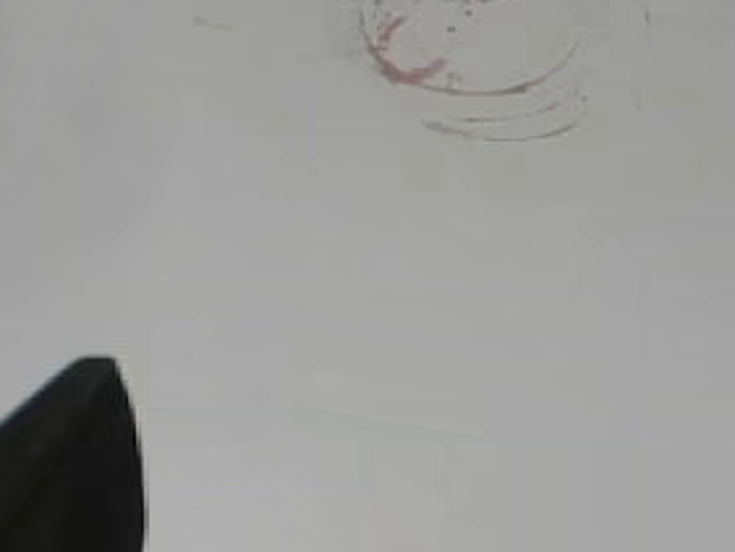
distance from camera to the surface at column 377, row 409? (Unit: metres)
About 0.37 metres
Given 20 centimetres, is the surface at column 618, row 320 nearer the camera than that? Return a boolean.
False
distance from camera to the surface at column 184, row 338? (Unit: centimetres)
About 38 centimetres
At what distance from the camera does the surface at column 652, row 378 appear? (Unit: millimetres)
About 364 millimetres
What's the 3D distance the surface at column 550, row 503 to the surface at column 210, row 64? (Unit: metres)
About 0.20 metres
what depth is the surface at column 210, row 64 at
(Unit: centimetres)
About 45 centimetres
